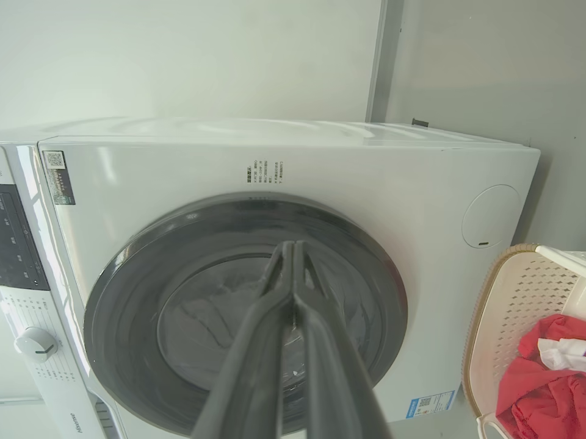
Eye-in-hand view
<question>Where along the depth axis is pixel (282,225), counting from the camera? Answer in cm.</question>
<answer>41.3 centimetres</answer>
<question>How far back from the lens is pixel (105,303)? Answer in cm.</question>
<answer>41.6 centimetres</answer>
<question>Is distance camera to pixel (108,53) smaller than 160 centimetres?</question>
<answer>yes</answer>
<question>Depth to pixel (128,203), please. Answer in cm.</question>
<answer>39.9 centimetres</answer>
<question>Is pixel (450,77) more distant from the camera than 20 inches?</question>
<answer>yes</answer>
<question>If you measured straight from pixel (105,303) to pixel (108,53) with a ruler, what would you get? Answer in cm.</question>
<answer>75.4 centimetres</answer>
